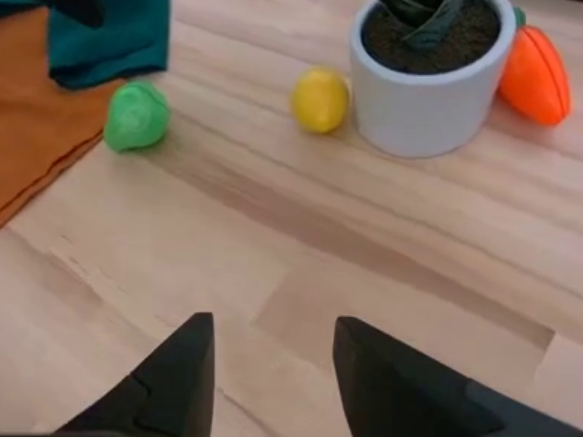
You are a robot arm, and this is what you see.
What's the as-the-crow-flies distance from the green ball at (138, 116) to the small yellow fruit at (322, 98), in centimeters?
14.1 cm.
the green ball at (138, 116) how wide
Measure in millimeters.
48 mm.
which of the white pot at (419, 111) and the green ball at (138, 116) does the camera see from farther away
The green ball.
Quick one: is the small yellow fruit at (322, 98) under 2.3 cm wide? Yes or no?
No.
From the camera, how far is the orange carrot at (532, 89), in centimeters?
31.5 cm.
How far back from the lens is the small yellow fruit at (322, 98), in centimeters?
34.5 cm.
